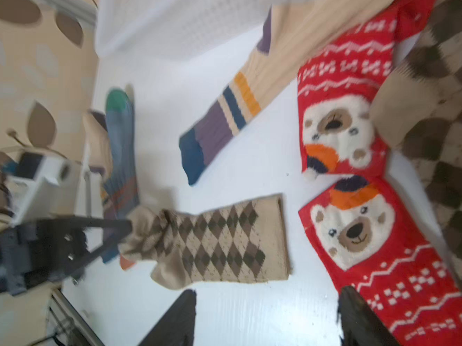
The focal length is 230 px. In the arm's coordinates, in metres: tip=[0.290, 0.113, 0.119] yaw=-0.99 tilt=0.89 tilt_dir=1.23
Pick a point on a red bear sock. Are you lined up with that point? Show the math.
Red bear sock: at (394, 276)
Spot straight below the gripper: (344, 268)
Error right in the picture ≈ 0.033 m
Error up in the picture ≈ 0.000 m
Picture right, in the arm's axes = (cos(yaw), sin(yaw)) = (cos(-0.99), sin(-0.99)) = (0.549, -0.836)
Picture up, in the arm's axes = (-sin(yaw), cos(yaw)) = (0.836, 0.549)
Move = error right · picture right + error up · picture up = 0.033 · (0.549, -0.836) + 0.000 · (0.836, 0.549) = (0.018, -0.028) m
New position = tip + move = (0.290, 0.113) + (0.018, -0.028) = (0.308, 0.085) m
Length of the move = √(0.018² + (-0.028)²) = 0.033 m
Lined up (within 0.02 m)? 0.033 ≥ 0.02, so no
